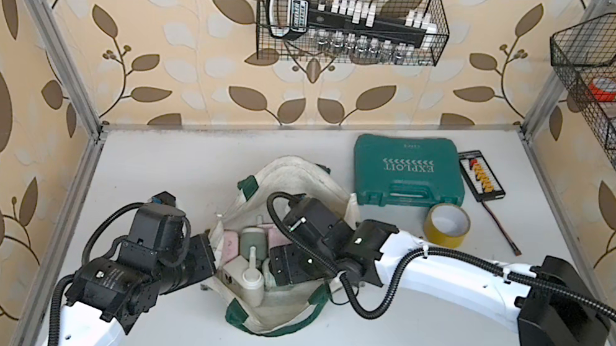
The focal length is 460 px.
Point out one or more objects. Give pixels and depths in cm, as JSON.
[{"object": "black socket wrench set", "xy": [339, 27], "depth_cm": 86.6}, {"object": "green plastic tool case", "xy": [391, 171], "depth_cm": 106.7}]
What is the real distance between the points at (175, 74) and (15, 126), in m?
0.374
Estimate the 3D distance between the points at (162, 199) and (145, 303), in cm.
19.8
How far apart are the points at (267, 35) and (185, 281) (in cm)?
53.1
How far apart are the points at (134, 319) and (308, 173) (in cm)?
42.7
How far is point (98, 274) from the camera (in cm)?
51.7
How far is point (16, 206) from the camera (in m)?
0.928
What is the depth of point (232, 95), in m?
1.181
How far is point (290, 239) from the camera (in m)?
0.639
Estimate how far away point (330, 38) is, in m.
0.893
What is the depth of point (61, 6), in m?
0.993
